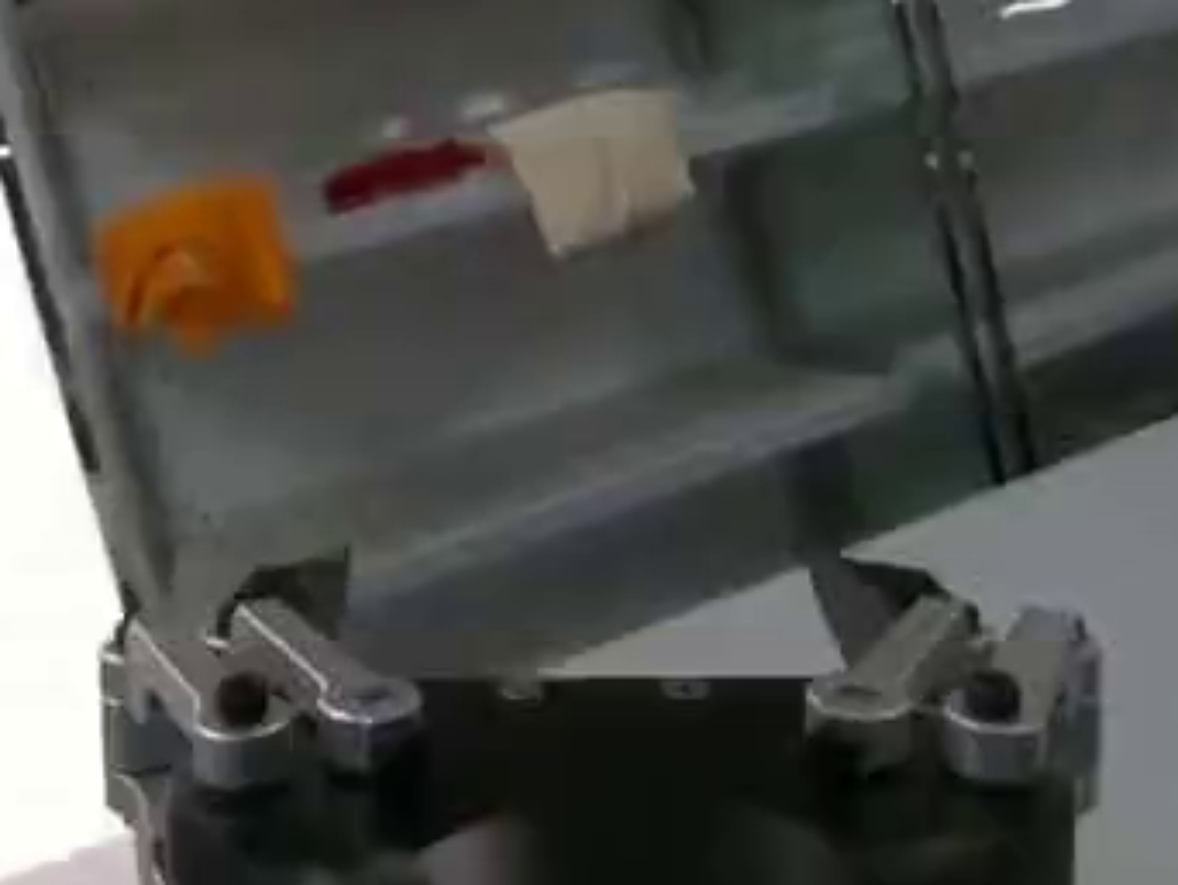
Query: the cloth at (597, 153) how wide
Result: 18.7 centimeters.
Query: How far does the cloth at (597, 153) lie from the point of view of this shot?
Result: 126.4 centimeters.
